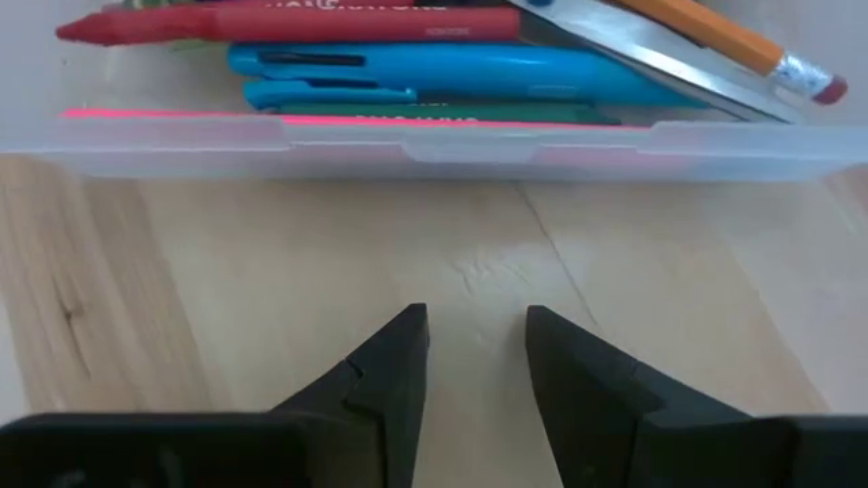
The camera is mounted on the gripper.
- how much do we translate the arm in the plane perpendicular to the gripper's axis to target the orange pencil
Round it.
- Right by 6 cm, up by 6 cm.
